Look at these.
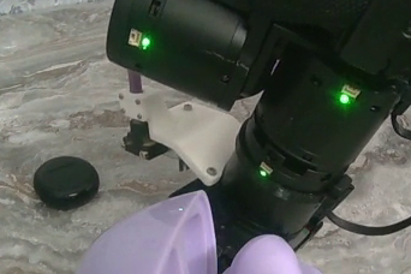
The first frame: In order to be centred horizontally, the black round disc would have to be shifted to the right.
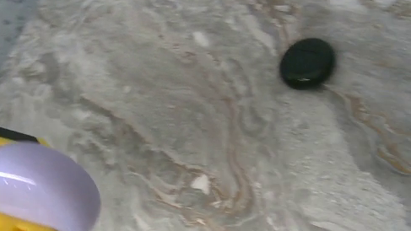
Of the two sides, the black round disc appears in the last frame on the right.
